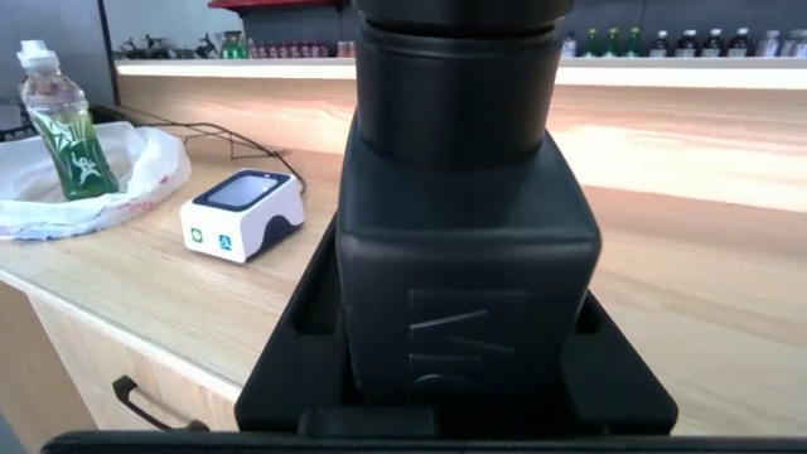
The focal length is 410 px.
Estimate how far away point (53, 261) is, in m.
0.504
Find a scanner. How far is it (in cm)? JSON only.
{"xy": [243, 213], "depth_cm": 45.0}
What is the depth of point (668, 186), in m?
0.560
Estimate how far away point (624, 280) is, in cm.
40.0
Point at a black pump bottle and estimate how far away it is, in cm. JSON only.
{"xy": [460, 240], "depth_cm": 5.6}
